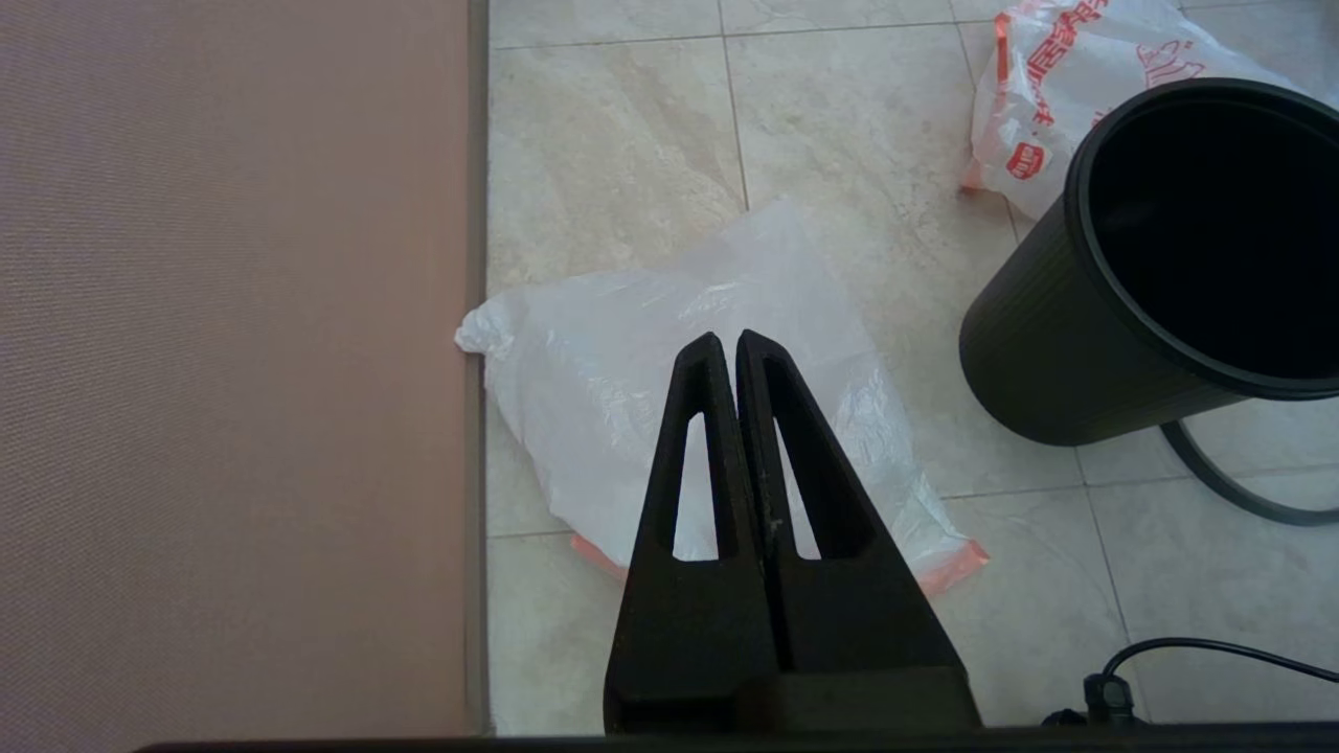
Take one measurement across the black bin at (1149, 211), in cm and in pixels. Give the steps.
Actual size ≈ 25.8 cm
Endpoints: (1149, 91), (1149, 426)
Apparent size = 426 − 91 = 335 px
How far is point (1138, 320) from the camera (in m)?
0.438
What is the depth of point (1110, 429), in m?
0.611
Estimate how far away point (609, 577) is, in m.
0.672
